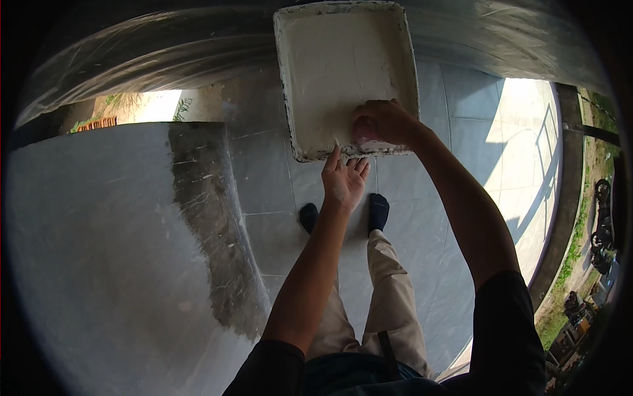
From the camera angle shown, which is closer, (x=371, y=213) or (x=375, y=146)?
(x=375, y=146)

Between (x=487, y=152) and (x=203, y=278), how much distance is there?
1.454m

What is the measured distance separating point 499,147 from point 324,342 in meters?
1.228

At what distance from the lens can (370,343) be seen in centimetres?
40.6

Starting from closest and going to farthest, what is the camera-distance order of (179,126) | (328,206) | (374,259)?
(328,206)
(179,126)
(374,259)

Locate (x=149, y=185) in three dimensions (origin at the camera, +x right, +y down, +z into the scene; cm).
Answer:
(-48.7, -5.1, 44.1)

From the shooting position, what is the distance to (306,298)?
0.265 metres

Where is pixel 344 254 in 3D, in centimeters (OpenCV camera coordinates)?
(15.1, 27.1, 104.3)

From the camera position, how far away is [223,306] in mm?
732

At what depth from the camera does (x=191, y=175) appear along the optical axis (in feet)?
2.138

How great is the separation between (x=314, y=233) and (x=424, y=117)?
2.564 ft

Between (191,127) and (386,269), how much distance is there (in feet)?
2.960

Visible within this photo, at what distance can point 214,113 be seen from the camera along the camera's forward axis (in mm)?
903

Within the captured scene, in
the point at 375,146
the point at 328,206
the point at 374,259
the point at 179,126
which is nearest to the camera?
the point at 328,206

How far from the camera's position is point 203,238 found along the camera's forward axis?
693 mm

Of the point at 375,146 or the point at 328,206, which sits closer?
the point at 328,206

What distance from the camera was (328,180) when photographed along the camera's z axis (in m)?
0.348

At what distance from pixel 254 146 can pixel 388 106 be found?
75.0 cm

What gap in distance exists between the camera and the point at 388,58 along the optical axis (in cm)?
33.1

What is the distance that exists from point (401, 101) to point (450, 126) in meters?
0.625

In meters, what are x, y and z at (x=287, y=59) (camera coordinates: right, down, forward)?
(-0.062, -0.304, 0.349)

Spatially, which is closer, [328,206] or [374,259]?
[328,206]

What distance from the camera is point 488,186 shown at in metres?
0.817
